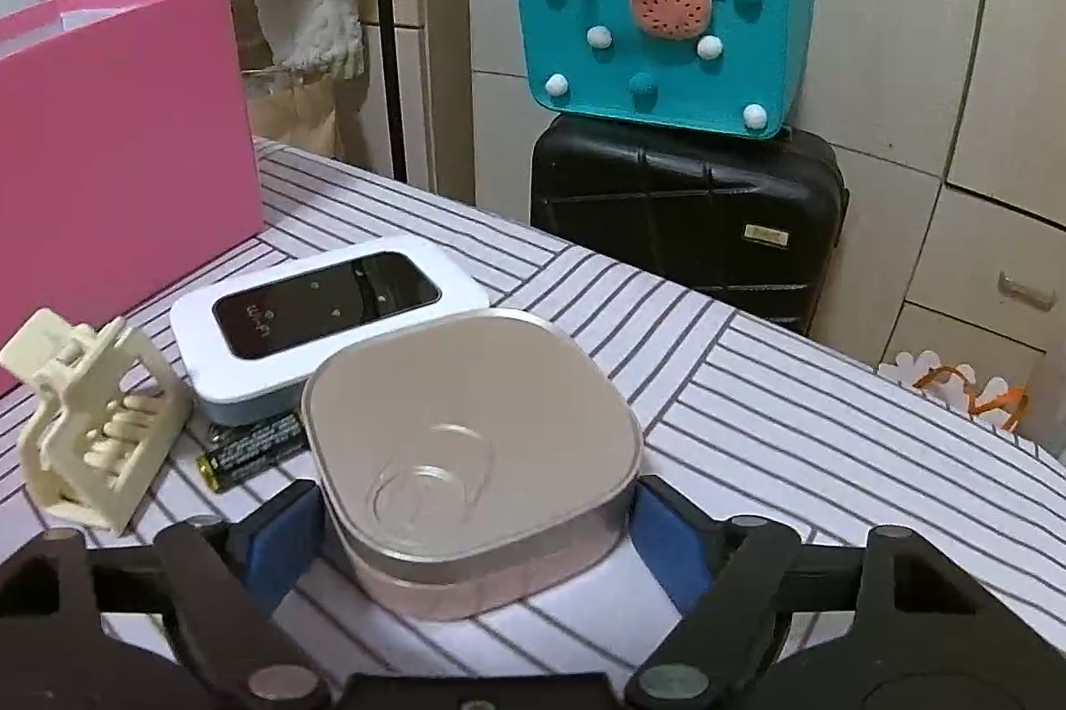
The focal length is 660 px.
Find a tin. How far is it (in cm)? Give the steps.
Pixel: (476, 436)
Opposite edges: (325, 501), (636, 420)
Size in the image = sqrt((636 - 325)**2 + (501 - 420)**2) = 321 px
True size ~ 6.8 cm
Distance from the camera = focal length * true size / size in the image = 660 * 6.8 / 321 = 14.0 cm
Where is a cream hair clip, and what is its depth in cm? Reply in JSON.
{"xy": [92, 422], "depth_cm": 15.6}
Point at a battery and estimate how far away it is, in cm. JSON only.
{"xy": [249, 444], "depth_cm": 17.6}
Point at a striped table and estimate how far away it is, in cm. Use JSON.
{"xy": [794, 436], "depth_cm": 18.5}
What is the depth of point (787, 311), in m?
0.698
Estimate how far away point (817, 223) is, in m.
0.630
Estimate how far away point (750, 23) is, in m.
0.585
